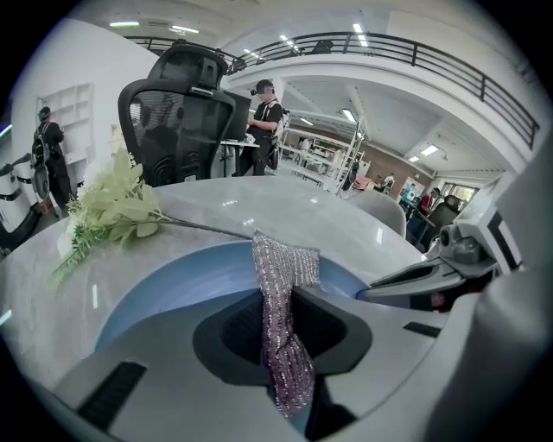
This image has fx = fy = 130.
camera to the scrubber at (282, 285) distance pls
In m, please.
0.089
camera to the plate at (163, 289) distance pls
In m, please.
0.079
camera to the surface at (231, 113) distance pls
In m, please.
0.518
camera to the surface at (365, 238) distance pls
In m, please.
0.270
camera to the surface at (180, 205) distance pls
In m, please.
0.208
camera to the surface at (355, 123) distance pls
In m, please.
1.745
